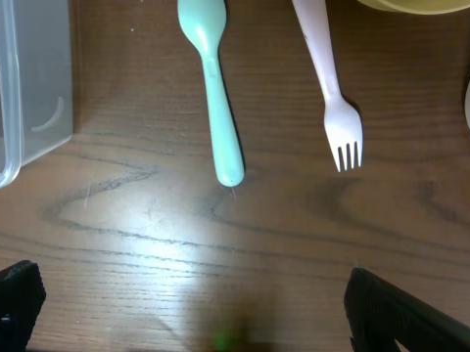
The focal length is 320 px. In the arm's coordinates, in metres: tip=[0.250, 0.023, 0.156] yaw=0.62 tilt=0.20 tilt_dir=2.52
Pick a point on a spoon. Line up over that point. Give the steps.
Spoon: at (227, 161)
Spot straight below the gripper: (204, 169)
Offset right in the picture ≈ 0.019 m
Offset up in the picture ≈ 0.007 m
Picture right, in the arm's axes = (cos(yaw), sin(yaw)) = (cos(0.62), sin(0.62)) = (0.814, 0.581)
Picture up, in the arm's axes = (-sin(yaw), cos(yaw)) = (-0.581, 0.814)
Move = offset right · picture right + offset up · picture up = 0.019 · (0.814, 0.581) + 0.007 · (-0.581, 0.814) = (0.011, 0.017) m
Target = tip + move = (0.250, 0.023) + (0.011, 0.017) = (0.261, 0.040) m
Distance to move = √(0.011² + 0.017²) = 0.02025 m
Lined up before moving (within 0.02 m)? 0.02025 ≥ 0.02, so no
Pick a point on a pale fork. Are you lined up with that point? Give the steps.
Pale fork: at (343, 121)
Spot straight below the gripper: (204, 169)
Offset right in the picture ≈ 0.102 m
Offset up in the picture ≈ 0.040 m
Picture right, in the arm's axes = (cos(yaw), sin(yaw)) = (cos(0.62), sin(0.62)) = (0.814, 0.581)
Picture up, in the arm's axes = (-sin(yaw), cos(yaw)) = (-0.581, 0.814)
Move = offset right · picture right + offset up · picture up = 0.102 · (0.814, 0.581) + 0.040 · (-0.581, 0.814) = (0.060, 0.092) m
Target = tip + move = (0.250, 0.023) + (0.060, 0.092) = (0.310, 0.115) m
Distance to move = √(0.060² + 0.092²) = 0.110 m
Lined up (within 0.02 m)? 0.110 ≥ 0.02, so no
